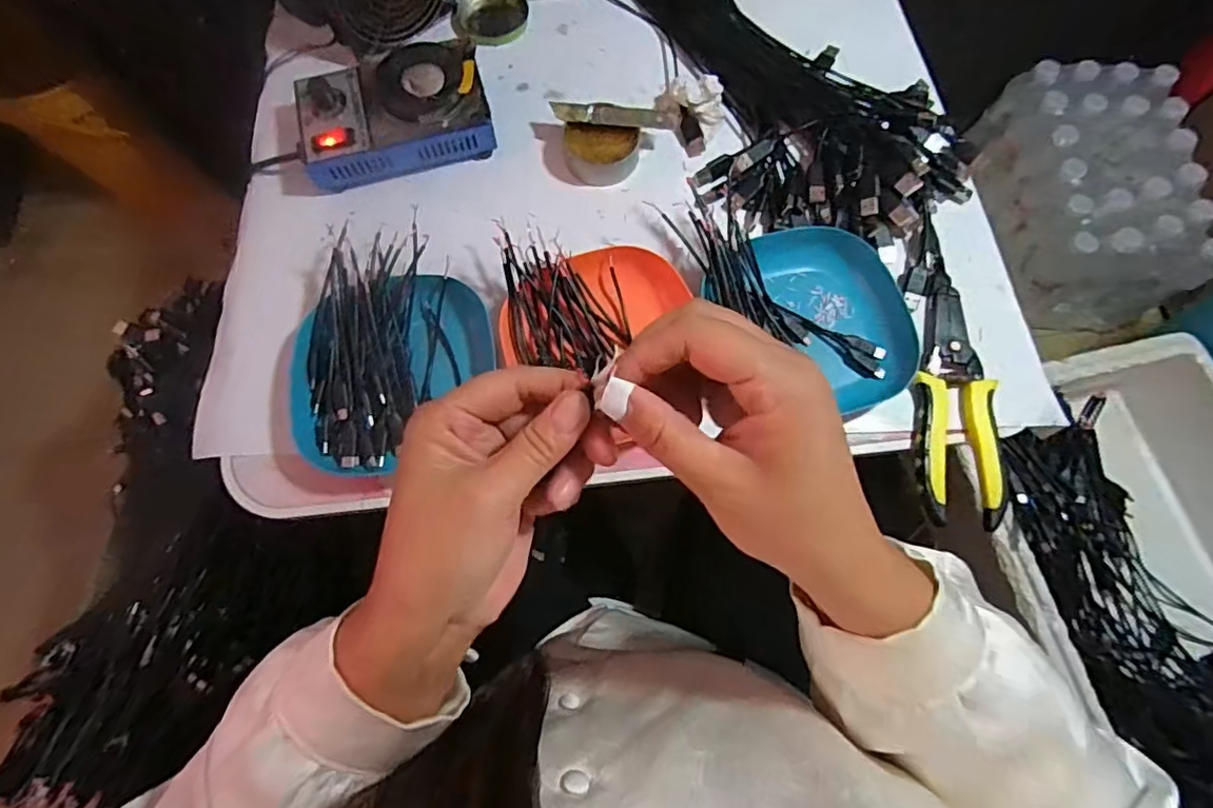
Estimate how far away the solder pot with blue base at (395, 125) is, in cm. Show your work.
Opposite edges: (298, 138), (486, 95)
Actual span across the view ≈ 15.8 cm
Apparent span = √((486 − 298)² + (138 − 95)²) = 193 px
Focal length ≈ 610 px
Depth = focal length × actual span / apparent span = 610 × 15.8 / 193 = 49.9 cm
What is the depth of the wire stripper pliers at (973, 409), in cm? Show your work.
Opposite edges: (955, 289), (984, 529)
Actual span across the view ≈ 17.1 cm
Apparent span = √((984 − 955)² + (529 − 289)²) = 242 px
Depth = focal length × actual span / apparent span = 610 × 17.1 / 242 = 43.1 cm
